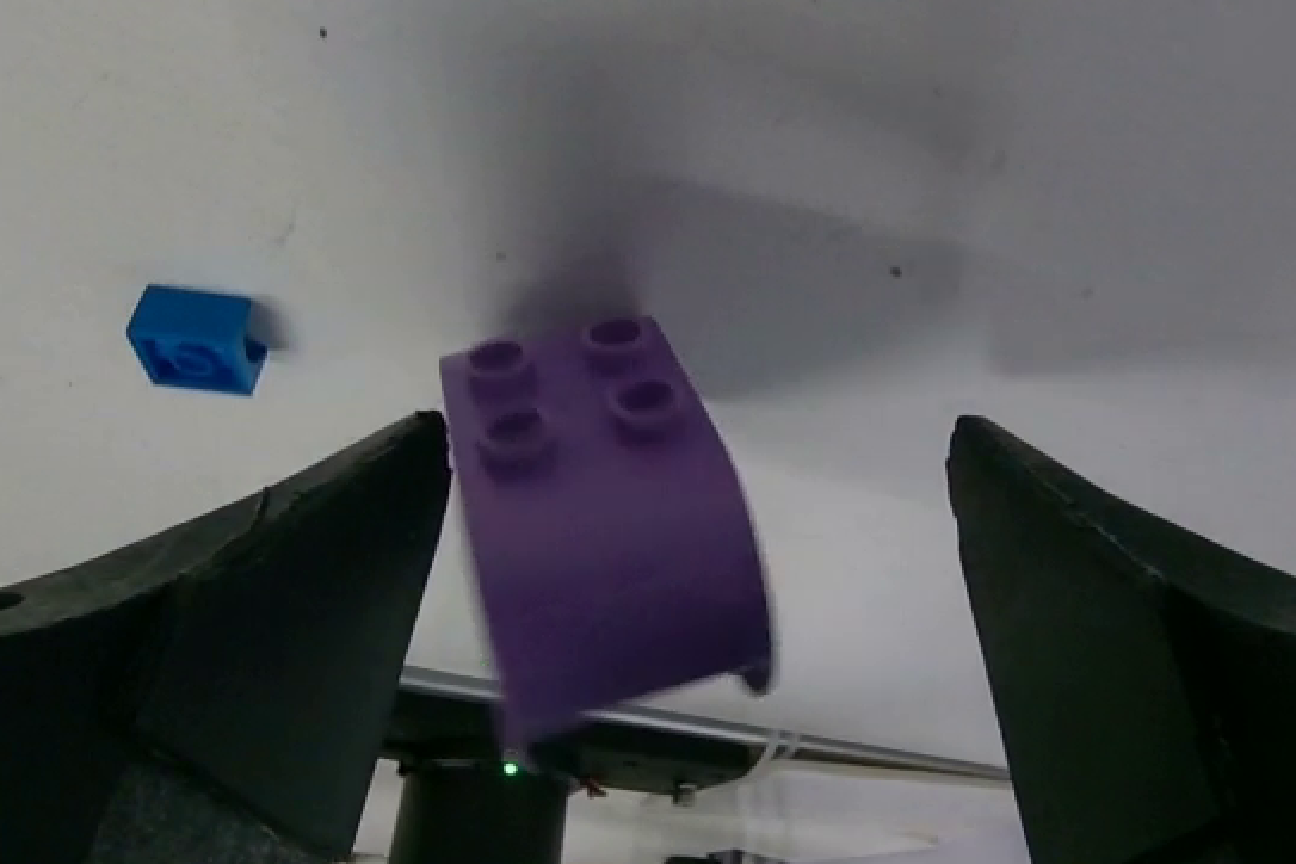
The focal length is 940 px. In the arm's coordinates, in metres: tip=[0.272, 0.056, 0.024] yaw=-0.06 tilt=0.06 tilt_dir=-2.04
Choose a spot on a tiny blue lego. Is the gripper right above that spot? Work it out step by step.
Tiny blue lego: at (192, 340)
Going straight down, the gripper lands at: (699, 357)
Error right in the picture ≈ -0.079 m
Error up in the picture ≈ 0.013 m
Picture right, in the arm's axes = (cos(yaw), sin(yaw)) = (cos(-0.06), sin(-0.06)) = (0.998, -0.060)
Picture up, in the arm's axes = (-sin(yaw), cos(yaw)) = (0.060, 0.998)
Move = error right × picture right + error up × picture up = -0.079 × (0.998, -0.060) + 0.013 × (0.060, 0.998) = (-0.078, 0.018) m
New position = tip + move = (0.272, 0.056) + (-0.078, 0.018) = (0.194, 0.074) m
Length of the move = √((-0.078)² + 0.018²) = 0.080 m
Lined up (within 0.02 m)? 0.080 ≥ 0.02, so no
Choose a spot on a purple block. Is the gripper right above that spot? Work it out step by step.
Purple block: at (605, 502)
Going straight down, the gripper lands at: (699, 357)
Error right in the picture ≈ -0.006 m
Error up in the picture ≈ 0.038 m (measured parallel to the ground, though from here the point appears below the landing spot)
Picture right, in the arm's axes = (cos(yaw), sin(yaw)) = (cos(-0.06), sin(-0.06)) = (0.998, -0.060)
Picture up, in the arm's axes = (-sin(yaw), cos(yaw)) = (0.060, 0.998)
Move = error right × picture right + error up × picture up = -0.006 × (0.998, -0.060) + 0.038 × (0.060, 0.998) = (-0.004, 0.038) m
New position = tip + move = (0.272, 0.056) + (-0.004, 0.038) = (0.268, 0.094) m
Length of the move = √((-0.004)² + 0.038²) = 0.038 m
Lined up (within 0.02 m)? 0.038 ≥ 0.02, so no
